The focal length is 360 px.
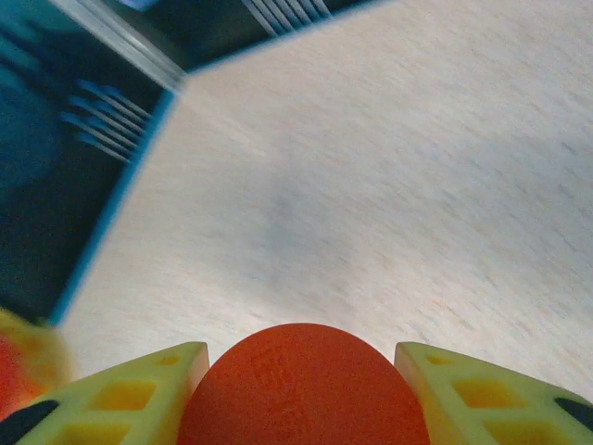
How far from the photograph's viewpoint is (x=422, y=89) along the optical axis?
0.329 m

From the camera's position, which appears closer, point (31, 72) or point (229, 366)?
point (229, 366)

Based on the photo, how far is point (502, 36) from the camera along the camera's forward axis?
0.298 metres

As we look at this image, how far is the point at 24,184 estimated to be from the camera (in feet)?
2.087

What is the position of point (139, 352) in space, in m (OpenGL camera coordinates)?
(-0.192, -0.153, -0.437)

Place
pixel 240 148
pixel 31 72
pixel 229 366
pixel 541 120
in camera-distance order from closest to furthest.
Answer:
pixel 229 366 < pixel 541 120 < pixel 240 148 < pixel 31 72

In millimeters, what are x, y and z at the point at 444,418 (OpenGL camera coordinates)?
(26, -34, -64)

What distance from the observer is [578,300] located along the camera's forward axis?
195mm

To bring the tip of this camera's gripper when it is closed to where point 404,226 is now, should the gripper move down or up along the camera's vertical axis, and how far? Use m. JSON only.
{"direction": "up", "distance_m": 0.034}

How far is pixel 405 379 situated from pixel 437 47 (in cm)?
34.4

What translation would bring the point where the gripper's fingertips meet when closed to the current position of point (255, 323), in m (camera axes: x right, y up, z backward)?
(-0.041, -0.056, -0.245)

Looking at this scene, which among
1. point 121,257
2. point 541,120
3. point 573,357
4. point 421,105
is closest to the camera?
point 573,357

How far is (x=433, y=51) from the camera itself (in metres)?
0.340

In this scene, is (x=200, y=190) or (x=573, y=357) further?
(x=200, y=190)

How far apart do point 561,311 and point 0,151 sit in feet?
2.589

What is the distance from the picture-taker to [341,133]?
0.373 m

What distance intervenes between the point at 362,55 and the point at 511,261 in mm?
289

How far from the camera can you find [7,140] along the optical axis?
615 millimetres

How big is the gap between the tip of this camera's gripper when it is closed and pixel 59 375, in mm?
128

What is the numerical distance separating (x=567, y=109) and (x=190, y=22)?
60.8cm

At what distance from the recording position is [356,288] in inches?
11.24

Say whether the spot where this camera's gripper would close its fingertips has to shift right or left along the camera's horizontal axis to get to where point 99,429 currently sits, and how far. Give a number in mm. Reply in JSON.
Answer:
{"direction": "left", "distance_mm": 33}

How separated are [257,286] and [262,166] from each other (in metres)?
0.153

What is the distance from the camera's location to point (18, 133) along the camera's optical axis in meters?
0.624

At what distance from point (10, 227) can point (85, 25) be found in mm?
397

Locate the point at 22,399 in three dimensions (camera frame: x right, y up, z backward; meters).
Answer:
(-0.109, -0.068, -0.142)

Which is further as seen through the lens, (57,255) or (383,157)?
(57,255)
